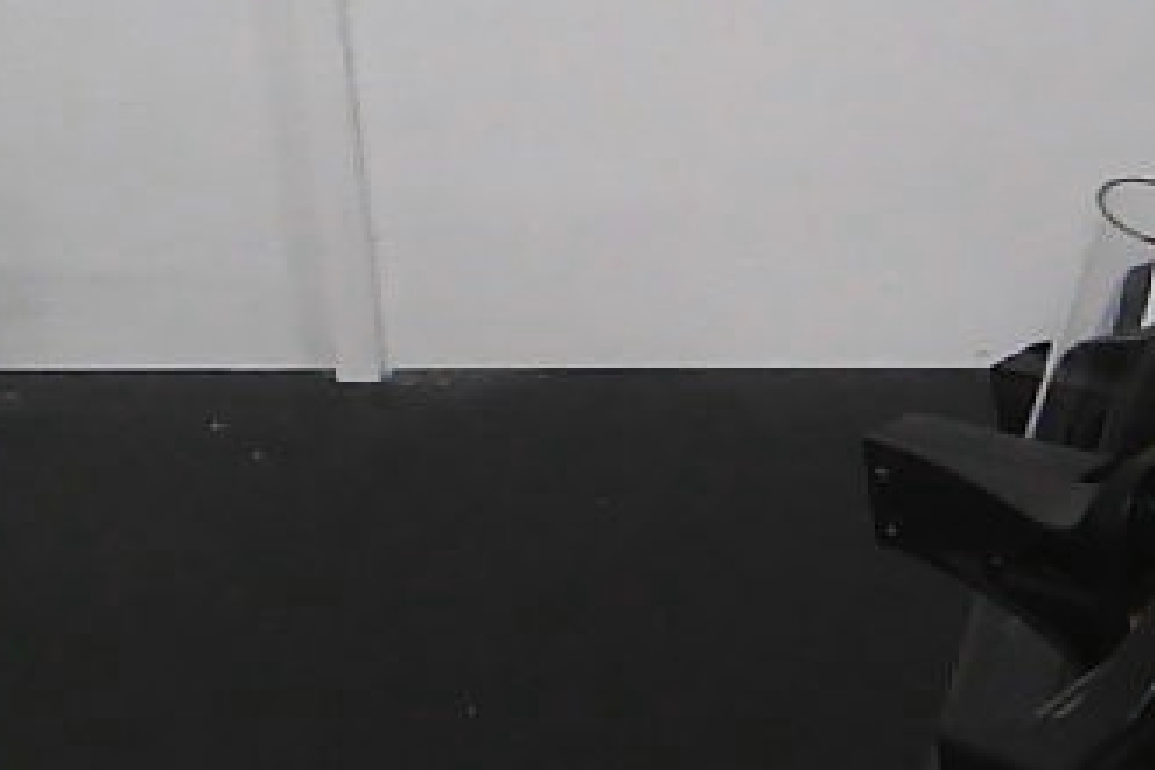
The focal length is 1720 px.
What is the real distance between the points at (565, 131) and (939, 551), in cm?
68.2
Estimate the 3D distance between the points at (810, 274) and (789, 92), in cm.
11.2
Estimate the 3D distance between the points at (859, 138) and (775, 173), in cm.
5.1
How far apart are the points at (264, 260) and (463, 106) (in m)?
0.154
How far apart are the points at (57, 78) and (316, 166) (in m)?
0.148
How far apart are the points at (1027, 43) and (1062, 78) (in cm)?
2.9
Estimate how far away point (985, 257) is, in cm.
98.0
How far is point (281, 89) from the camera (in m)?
0.933
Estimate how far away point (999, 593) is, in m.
0.274
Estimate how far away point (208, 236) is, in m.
0.975
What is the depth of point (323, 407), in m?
0.975
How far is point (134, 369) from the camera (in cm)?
101.3
